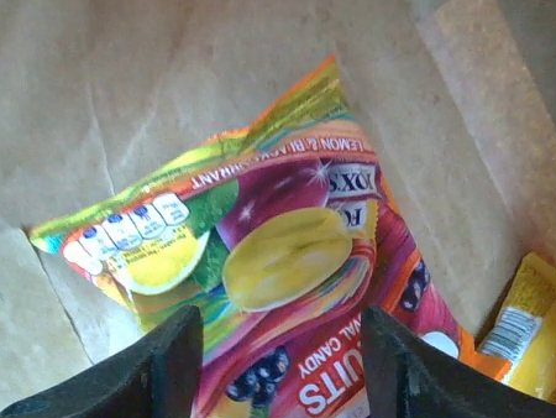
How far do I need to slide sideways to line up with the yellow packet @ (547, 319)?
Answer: 128 mm to the right
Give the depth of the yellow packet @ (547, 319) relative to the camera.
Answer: 231 mm
